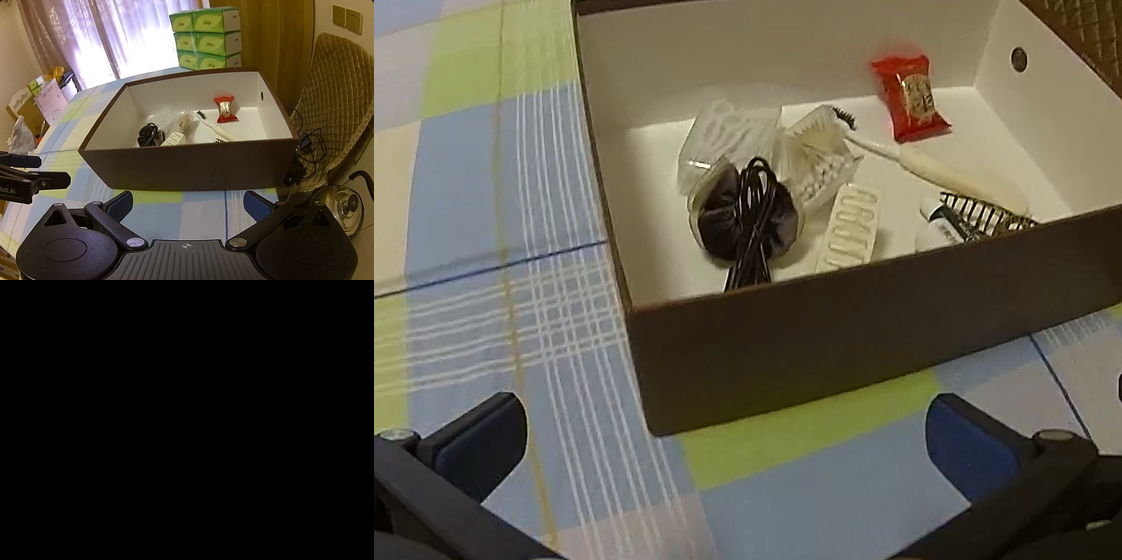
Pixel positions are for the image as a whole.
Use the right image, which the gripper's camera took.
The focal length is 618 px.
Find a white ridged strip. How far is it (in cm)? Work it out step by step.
Position in the image: (856, 227)
Edge pixels: (826, 225), (875, 236)
Size in the image = sqrt((875 - 826)**2 + (236 - 225)**2) = 50 px
Real size ~ 2.8 cm
Distance from the camera = focal length * real size / size in the image = 618 * 2.8 / 50 = 34.6 cm
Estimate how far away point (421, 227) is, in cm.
37.5
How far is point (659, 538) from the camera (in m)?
0.264
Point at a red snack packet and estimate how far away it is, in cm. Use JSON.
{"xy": [910, 97], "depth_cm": 43.5}
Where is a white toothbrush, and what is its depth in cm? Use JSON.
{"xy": [939, 170], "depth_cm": 41.3}
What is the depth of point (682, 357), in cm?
24.0
